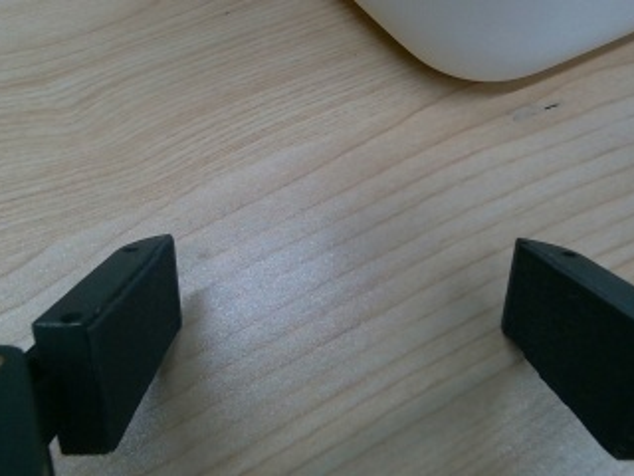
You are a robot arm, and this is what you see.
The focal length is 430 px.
<question>Need depth of the point at (36, 203) from the camera.
Options: 0.117 metres | 0.055 metres | 0.037 metres | 0.080 metres</question>
<answer>0.117 metres</answer>
<question>Which one is deeper in the image, the point at (492, 123) or the point at (153, 225)?
Options: the point at (492, 123) | the point at (153, 225)</question>
<answer>the point at (492, 123)</answer>
<question>Distance, the point at (492, 123) to the point at (185, 161)?
Options: 0.095 metres | 0.056 metres</question>
<answer>0.095 metres</answer>
<question>Report the depth value at the point at (494, 183).
Options: 0.239 metres | 0.452 metres | 0.126 metres</question>
<answer>0.126 metres</answer>
<question>the point at (292, 282) further than 0.07 metres from cam
Options: Yes | No</question>
<answer>Yes</answer>
